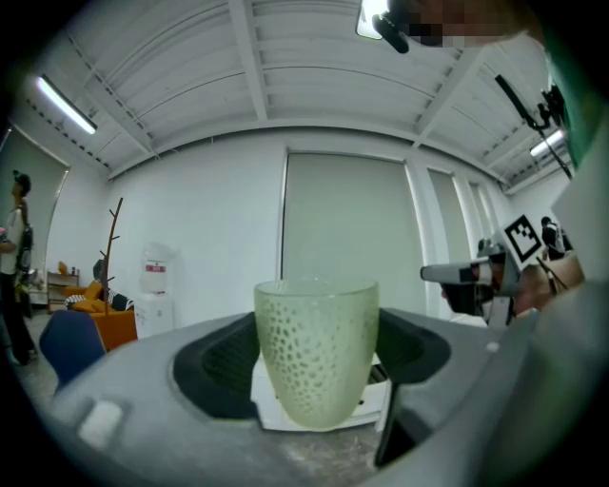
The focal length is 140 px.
Q1. Range to the pale green dimpled cup at (316, 347) in metres? Leave out the unit.
A1. 0.06

Q2. How far from the camera would you say pixel (292, 356) is in metres? Leave out the unit.
A2. 0.06

Q3. I'm wondering how far the pale green dimpled cup at (316, 347) is from pixel (201, 142). Answer in metres. Leave out the unit.
A3. 3.11

Q4. Find the distance between pixel (315, 110) and the camera. Answer in metres. Leave out the unit.
A4. 1.60

Q5. Say the depth of pixel (373, 140). Answer in metres. Leave out the unit.
A5. 1.88

